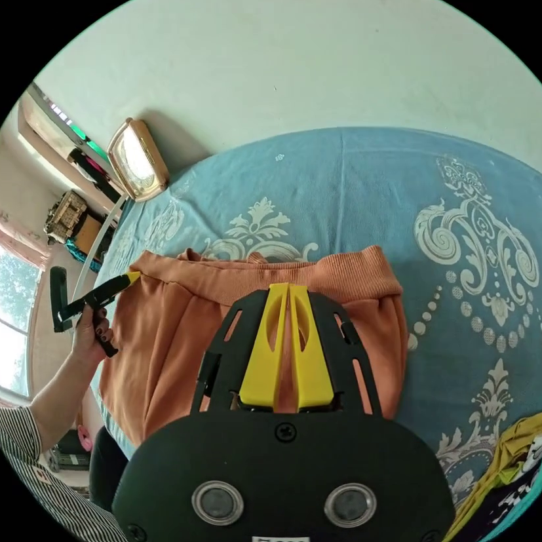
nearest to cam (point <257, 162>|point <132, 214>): Point <257, 162>.
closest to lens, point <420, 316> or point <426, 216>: Point <420, 316>.
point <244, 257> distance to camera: 0.320 m.
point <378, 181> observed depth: 0.269 m.
